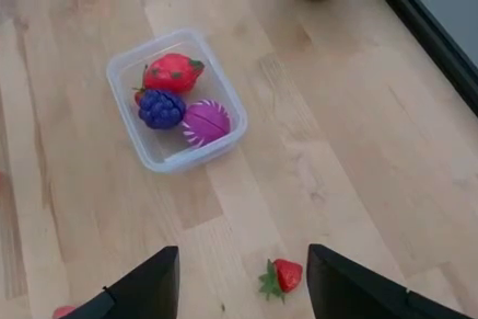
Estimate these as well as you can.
Question: After a quarter turn clockwise of the image, which of the magenta ball at (x=205, y=121) or the strawberry at (x=280, y=280) lies closer to the left edge?
Answer: The strawberry

Question: A person faces the camera. To push the strawberry at (x=280, y=280) toward the magenta ball at (x=205, y=121), which way should they slide it, their right or left?
Answer: Right

Question: If you cropped rows off the top of the photo one at a time, which of the strawberry at (x=280, y=280) or the magenta ball at (x=205, y=121) would disappear first?
Answer: The magenta ball

Question: The gripper is over the magenta ball at (x=205, y=121) and must go to the strawberry at (x=280, y=280). Which way across the image should it move, right or left?
Answer: Right

